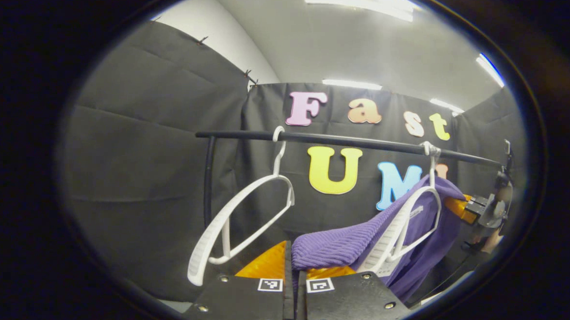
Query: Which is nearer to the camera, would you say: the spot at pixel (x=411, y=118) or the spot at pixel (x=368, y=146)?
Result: the spot at pixel (x=368, y=146)
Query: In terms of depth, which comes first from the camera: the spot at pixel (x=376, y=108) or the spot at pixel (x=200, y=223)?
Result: the spot at pixel (x=200, y=223)
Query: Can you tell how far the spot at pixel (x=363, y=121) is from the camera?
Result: 1004 mm
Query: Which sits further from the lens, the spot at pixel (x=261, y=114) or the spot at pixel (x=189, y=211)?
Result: the spot at pixel (x=261, y=114)
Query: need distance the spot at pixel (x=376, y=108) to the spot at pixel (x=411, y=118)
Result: 327 mm
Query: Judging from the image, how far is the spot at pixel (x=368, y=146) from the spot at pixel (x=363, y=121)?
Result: 919 mm
